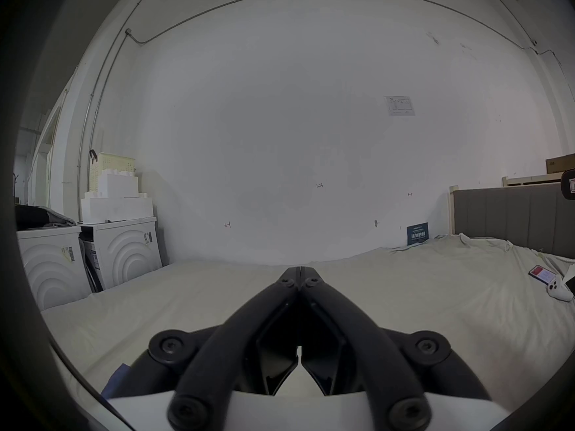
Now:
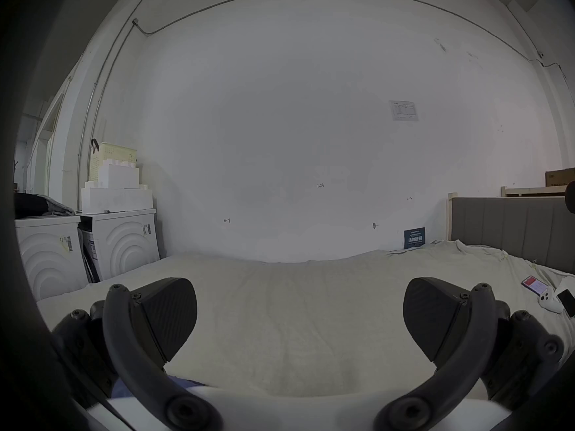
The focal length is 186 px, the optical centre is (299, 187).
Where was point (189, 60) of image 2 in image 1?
[183, 68]
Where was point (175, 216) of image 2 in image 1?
[175, 223]
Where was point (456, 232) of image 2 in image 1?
[459, 225]
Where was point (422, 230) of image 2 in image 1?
[425, 225]
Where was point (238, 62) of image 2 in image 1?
[232, 67]
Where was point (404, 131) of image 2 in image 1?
[401, 127]
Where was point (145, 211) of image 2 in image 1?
[146, 220]
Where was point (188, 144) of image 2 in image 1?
[186, 151]
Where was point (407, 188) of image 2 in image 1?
[407, 184]
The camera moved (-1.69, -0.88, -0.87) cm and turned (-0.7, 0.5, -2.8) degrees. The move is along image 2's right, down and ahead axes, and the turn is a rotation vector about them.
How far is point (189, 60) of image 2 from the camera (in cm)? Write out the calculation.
Match in image 1: (183, 68)
Lens distortion: too large to triangulate
Depth by eye ≈ 129.3 cm
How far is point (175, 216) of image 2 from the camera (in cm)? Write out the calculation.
Match in image 1: (175, 223)
Lens distortion: too large to triangulate
Depth by eye ≈ 123.3 cm
